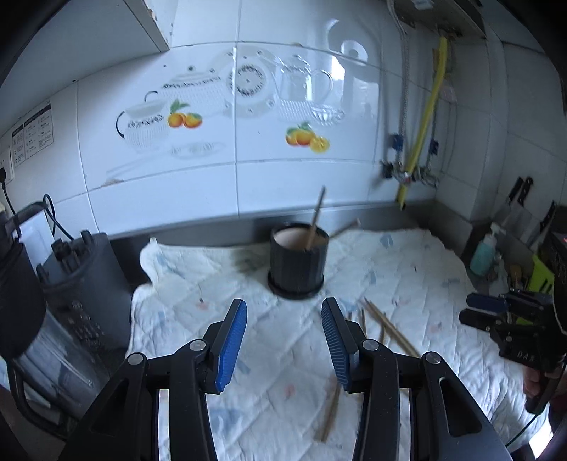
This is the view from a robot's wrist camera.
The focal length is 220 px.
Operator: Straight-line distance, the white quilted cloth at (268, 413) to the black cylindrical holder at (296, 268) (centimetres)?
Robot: roughly 23.7 cm
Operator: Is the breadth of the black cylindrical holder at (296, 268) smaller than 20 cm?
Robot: yep
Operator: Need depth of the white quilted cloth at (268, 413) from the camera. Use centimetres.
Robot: Close to 22.1 cm.
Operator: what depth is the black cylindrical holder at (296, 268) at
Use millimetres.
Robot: The black cylindrical holder at (296, 268) sits about 372 mm away.
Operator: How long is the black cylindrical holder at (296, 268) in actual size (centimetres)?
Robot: Looks like 14.9 cm.
